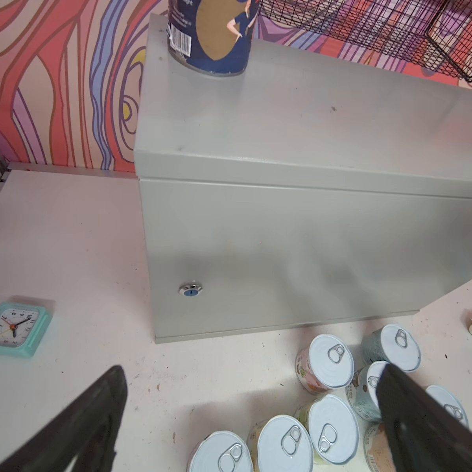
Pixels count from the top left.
> width of the pink-labelled can at (326, 359) in inches? Leave out the unit.
3.7
> Estimate the distance between the camera and the pink-labelled can at (326, 359). Answer in inches. Leave out the unit.
16.1
